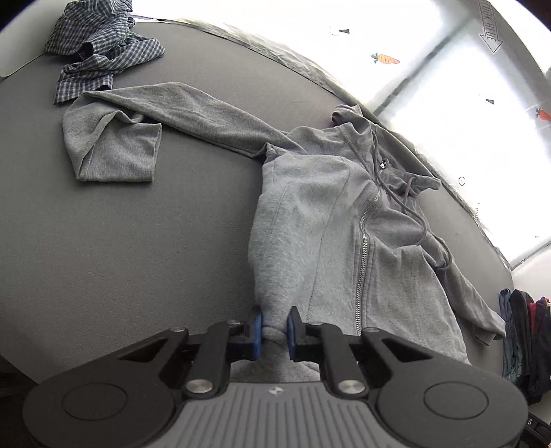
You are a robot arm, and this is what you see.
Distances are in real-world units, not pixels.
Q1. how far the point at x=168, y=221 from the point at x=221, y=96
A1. 262 millimetres

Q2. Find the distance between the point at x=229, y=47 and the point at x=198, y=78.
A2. 222 millimetres

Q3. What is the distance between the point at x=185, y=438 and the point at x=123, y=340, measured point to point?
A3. 183 millimetres

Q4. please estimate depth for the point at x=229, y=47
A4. 482 millimetres

